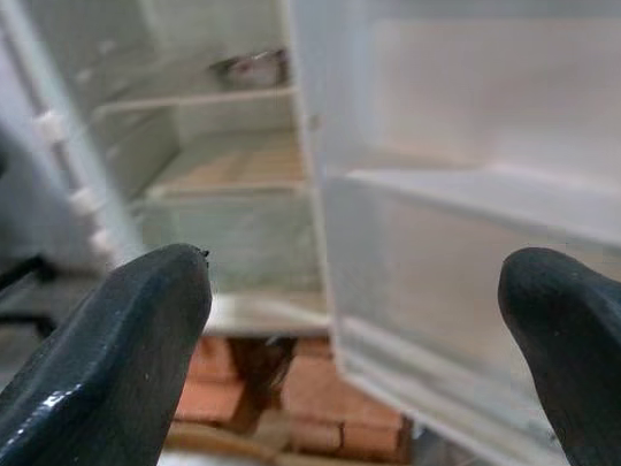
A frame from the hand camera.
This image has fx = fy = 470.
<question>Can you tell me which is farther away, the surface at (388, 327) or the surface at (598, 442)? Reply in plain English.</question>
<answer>Between the surface at (388, 327) and the surface at (598, 442), the object deeper in the scene is the surface at (388, 327).</answer>
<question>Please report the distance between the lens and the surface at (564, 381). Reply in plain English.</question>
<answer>The camera's distance to the surface at (564, 381) comes out to 7.9 cm.</answer>
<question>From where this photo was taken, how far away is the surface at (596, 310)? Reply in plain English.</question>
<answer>Along the camera's viewing axis, the surface at (596, 310) is 7.0 cm out.</answer>
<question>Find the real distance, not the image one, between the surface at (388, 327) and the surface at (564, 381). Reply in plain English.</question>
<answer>The surface at (564, 381) lies at a distance from the surface at (388, 327) of about 55.7 cm.</answer>
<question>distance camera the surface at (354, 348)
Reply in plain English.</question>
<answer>The camera is separated from the surface at (354, 348) by 66.6 cm.</answer>
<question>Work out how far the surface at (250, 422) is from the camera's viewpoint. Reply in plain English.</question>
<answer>The surface at (250, 422) lies at roughly 96.3 cm from the camera.</answer>
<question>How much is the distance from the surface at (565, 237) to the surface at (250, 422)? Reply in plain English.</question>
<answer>In the real scene, the surface at (565, 237) and the surface at (250, 422) are separated by 77.8 cm, point to point.</answer>
